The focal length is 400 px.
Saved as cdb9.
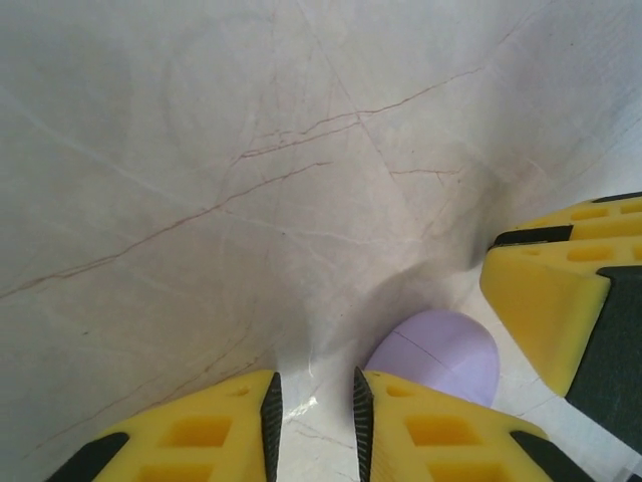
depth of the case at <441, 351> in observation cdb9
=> 3.9 in
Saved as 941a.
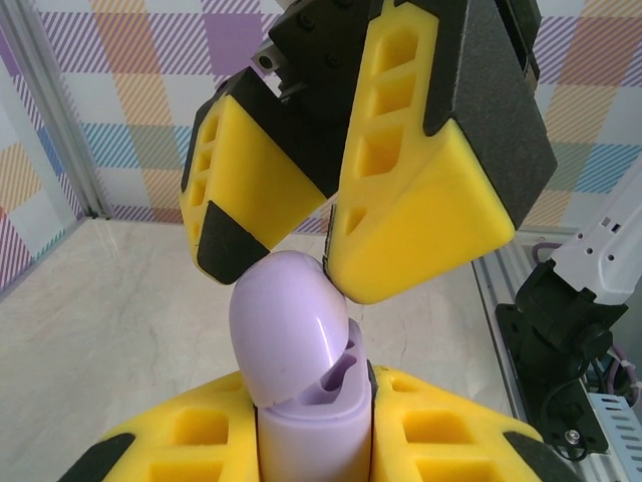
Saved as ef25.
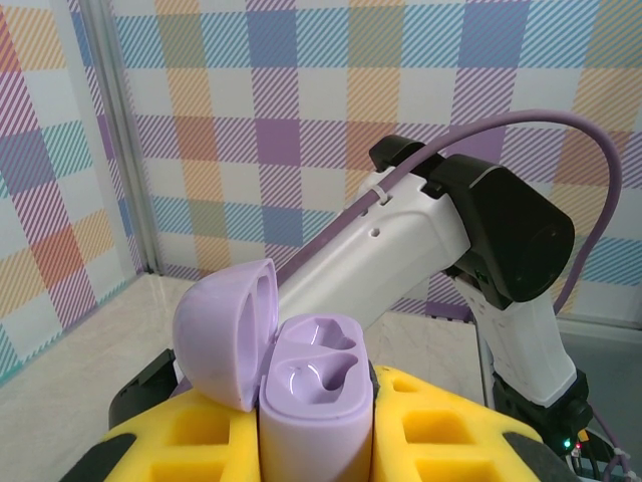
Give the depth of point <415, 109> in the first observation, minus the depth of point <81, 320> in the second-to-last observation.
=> -17.8 in
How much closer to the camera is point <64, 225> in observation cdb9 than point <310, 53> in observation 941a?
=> 2.9 in
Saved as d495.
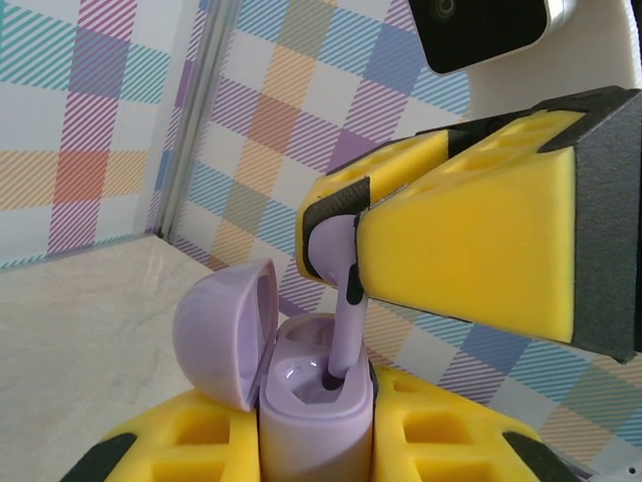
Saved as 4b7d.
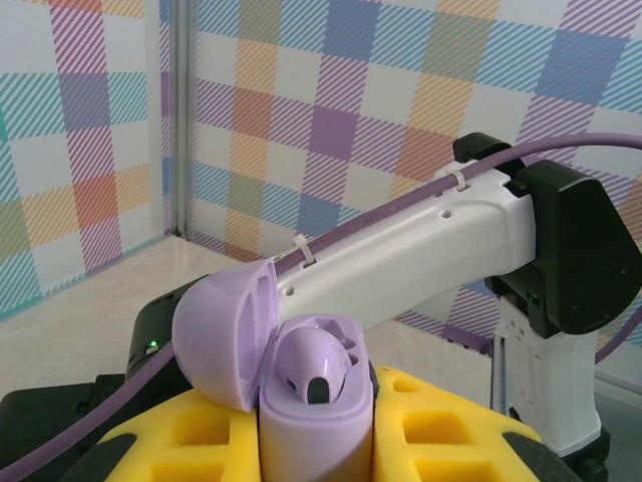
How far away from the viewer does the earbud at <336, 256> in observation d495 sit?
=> 3.2 in
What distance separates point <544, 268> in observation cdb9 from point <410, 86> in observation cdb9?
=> 2.2 in
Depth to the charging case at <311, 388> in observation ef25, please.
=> 2.9 in
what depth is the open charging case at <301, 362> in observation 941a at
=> 2.5 in
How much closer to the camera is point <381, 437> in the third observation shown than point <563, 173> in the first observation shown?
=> 3.4 in
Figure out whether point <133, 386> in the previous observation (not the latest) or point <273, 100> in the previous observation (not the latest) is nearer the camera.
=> point <133, 386> in the previous observation (not the latest)
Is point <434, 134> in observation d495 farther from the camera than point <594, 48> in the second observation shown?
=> no
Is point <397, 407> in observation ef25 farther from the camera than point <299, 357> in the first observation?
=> no
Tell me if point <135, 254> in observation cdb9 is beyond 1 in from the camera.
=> yes
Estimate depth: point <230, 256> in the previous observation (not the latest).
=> 33.2 in
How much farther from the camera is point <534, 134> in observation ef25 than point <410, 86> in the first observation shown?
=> 21.0 in
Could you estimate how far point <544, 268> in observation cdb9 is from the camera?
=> 3.9 in
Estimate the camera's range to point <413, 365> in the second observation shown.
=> 19.2 in
